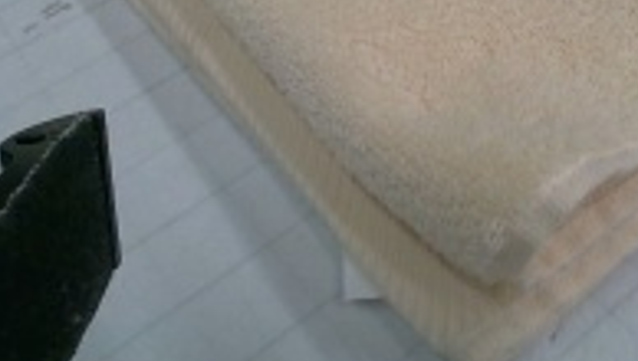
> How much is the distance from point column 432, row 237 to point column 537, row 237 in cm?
2.1
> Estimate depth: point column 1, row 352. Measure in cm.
7.3
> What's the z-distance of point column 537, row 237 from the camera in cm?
12.5
